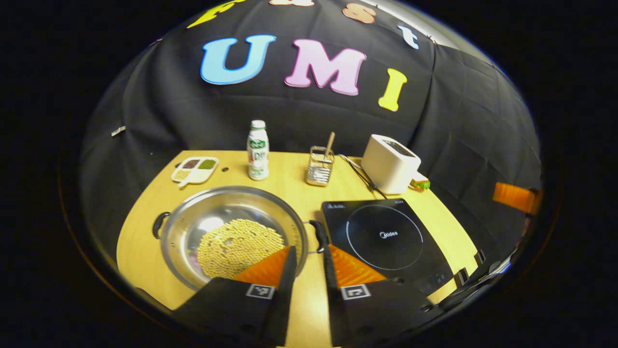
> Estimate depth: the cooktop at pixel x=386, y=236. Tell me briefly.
About 27.6 cm from the camera.
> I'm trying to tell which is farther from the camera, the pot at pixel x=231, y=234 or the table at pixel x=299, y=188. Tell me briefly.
The table lies farther out.
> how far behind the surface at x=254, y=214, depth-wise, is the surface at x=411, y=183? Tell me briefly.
Just about 19.9 cm.
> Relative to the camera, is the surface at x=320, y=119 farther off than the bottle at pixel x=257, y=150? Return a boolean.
True
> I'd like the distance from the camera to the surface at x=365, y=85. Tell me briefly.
Depth: 60.0 cm.
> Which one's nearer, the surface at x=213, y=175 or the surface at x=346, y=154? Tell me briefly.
The surface at x=213, y=175 is the nearer one.
